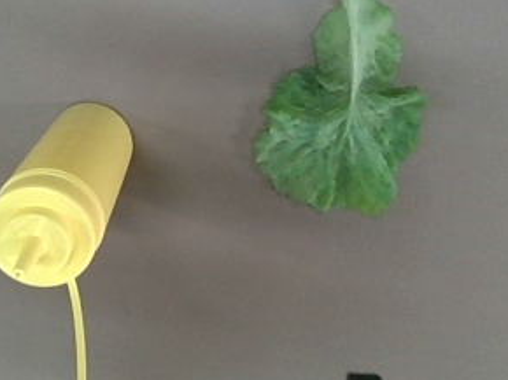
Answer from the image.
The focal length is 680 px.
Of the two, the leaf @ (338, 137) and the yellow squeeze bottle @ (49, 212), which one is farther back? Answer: the leaf
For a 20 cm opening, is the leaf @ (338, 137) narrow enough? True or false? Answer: true
